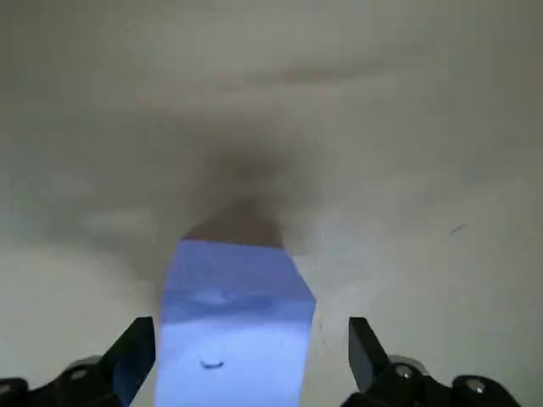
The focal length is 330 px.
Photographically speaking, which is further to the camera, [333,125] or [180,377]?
[333,125]

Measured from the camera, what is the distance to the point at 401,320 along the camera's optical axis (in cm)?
21.3

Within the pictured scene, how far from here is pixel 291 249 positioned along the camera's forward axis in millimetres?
191

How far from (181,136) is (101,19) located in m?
0.063

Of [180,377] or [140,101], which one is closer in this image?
[180,377]

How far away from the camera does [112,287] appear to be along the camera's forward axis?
7.03 inches

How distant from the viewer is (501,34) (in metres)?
0.183

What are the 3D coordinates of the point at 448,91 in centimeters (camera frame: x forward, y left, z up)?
(18.5, -10.0, 6.4)

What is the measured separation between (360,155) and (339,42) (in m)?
0.060

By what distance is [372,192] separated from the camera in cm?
19.1

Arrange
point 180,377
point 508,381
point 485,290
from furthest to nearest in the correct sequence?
point 508,381 → point 485,290 → point 180,377

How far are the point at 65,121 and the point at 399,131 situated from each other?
0.174 m

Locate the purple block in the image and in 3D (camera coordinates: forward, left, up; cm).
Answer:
(235,309), at (12.2, 1.4, -3.9)

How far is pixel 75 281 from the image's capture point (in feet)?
0.573

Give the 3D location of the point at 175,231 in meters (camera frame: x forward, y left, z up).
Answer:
(0.178, 0.053, -0.014)

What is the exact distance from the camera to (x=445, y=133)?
191mm

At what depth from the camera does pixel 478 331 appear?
0.739 ft

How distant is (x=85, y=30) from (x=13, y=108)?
49 millimetres
